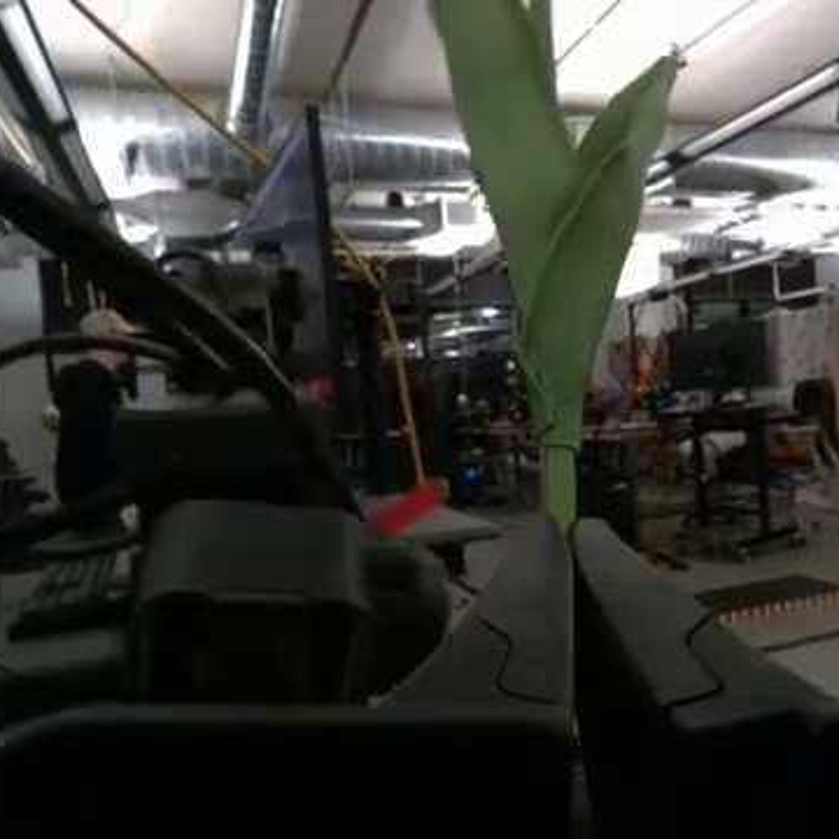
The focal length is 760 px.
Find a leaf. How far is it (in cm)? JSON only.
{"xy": [497, 96], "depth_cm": 12.2}
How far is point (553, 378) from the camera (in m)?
0.12
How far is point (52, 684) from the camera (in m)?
0.76
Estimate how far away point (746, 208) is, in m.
5.78
